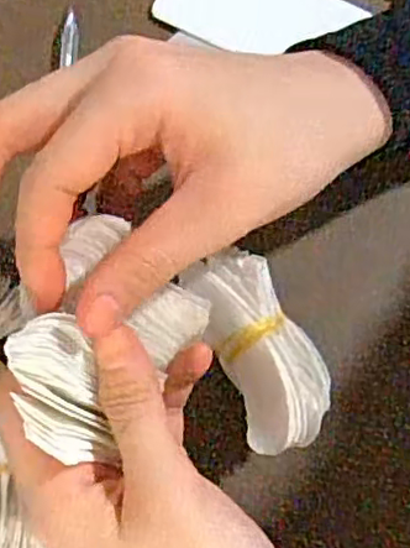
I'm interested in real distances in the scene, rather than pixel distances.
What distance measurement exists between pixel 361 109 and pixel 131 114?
8.4 centimetres

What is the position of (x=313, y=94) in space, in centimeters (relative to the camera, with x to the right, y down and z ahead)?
(3.4, -5.9, 24.8)

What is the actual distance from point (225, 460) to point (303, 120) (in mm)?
224

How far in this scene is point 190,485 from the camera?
223 mm

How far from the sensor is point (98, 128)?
0.213 metres

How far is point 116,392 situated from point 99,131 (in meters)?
0.079

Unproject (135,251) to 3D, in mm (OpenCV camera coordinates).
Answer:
(-21, -7, 217)

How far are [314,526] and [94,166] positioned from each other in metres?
0.260

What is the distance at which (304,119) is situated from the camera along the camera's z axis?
244 mm

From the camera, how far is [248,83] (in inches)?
9.29

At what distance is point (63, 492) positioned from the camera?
8.73 inches

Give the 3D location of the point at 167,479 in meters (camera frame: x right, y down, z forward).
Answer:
(-0.012, 0.062, 0.222)

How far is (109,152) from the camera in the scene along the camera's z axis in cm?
21.6

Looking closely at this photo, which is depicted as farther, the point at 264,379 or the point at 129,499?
the point at 264,379

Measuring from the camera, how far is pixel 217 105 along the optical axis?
226mm

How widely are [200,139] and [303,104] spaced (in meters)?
0.044

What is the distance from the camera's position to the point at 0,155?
227 mm

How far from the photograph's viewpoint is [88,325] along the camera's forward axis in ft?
0.709
